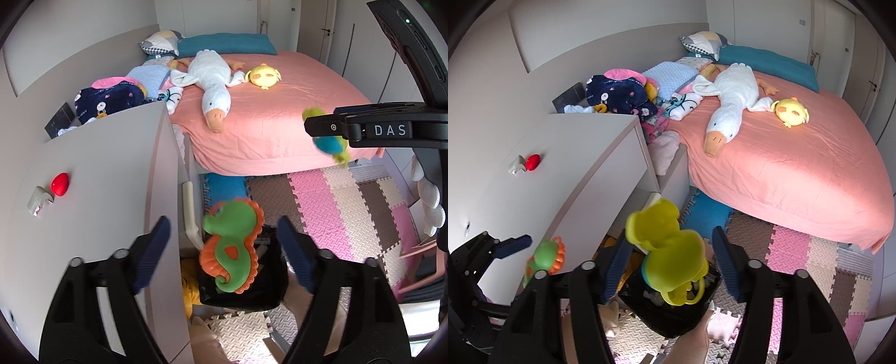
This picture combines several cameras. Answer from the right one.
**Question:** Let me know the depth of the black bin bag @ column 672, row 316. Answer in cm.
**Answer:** 66.1

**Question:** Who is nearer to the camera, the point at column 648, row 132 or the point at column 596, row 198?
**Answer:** point at column 596, row 198

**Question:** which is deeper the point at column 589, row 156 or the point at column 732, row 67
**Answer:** point at column 732, row 67

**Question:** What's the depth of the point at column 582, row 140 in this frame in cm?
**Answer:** 35.7

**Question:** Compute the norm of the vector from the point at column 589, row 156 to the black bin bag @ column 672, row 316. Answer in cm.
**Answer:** 78.6

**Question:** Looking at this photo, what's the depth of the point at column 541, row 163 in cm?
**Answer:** 33.9

